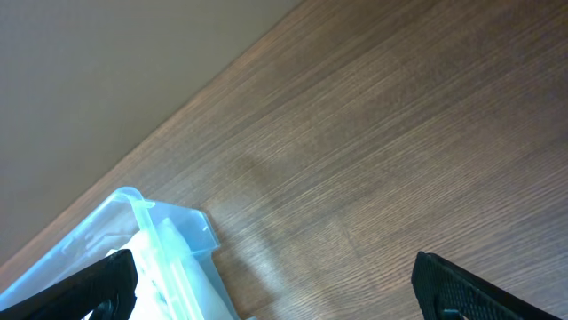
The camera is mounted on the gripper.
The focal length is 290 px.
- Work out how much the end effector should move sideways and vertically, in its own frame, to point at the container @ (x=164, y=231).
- Left by 127 mm / down by 128 mm
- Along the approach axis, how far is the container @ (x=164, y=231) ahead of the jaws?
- Approximately 176 mm
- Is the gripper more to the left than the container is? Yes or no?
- No
